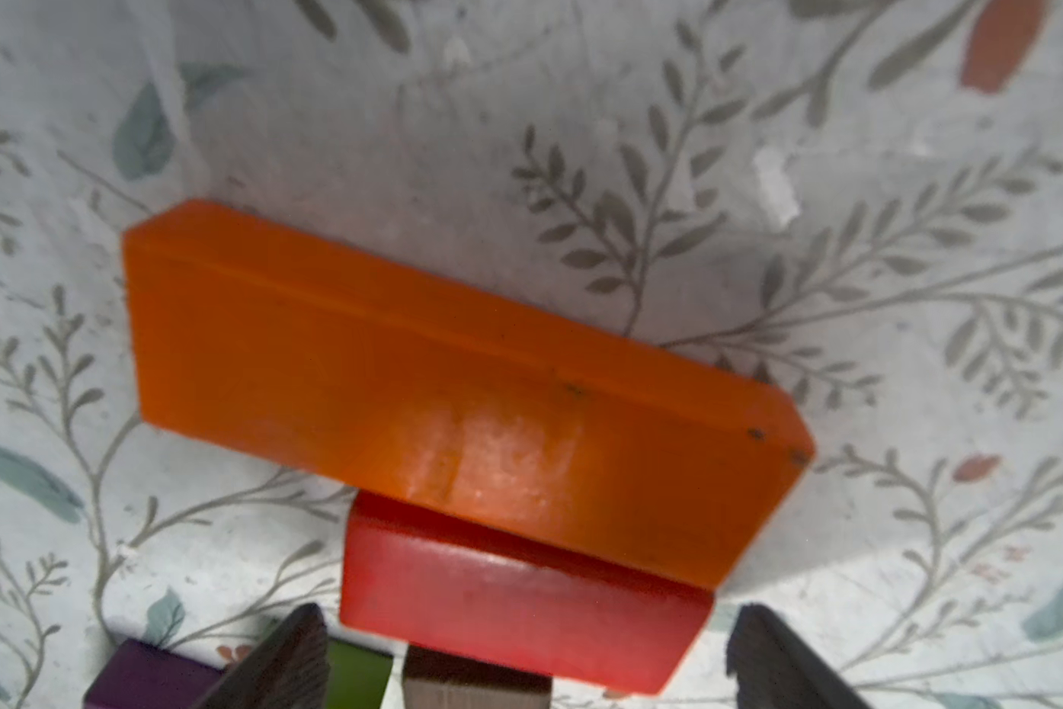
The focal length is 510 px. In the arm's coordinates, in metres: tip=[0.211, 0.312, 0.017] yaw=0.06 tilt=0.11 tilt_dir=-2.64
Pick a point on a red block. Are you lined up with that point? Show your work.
Red block: pixel (516, 601)
Where the gripper would land: (542, 631)
Error right in the picture: about -0.004 m
Error up in the picture: about 0.013 m
Picture right, in the arm's axes = (cos(yaw), sin(yaw)) = (cos(0.06), sin(0.06)) = (0.998, 0.060)
Picture up, in the arm's axes = (-sin(yaw), cos(yaw)) = (-0.060, 0.998)
Move = error right * picture right + error up * picture up = -0.004 * (0.998, 0.060) + 0.013 * (-0.060, 0.998) = (-0.005, 0.013) m
Target = tip + move = (0.211, 0.312) + (-0.005, 0.013) = (0.206, 0.325) m
Length of the move = sqrt((-0.005)^2 + 0.013^2) = 0.014 m
Lined up (within 0.02 m)? 0.014 < 0.02, so yes
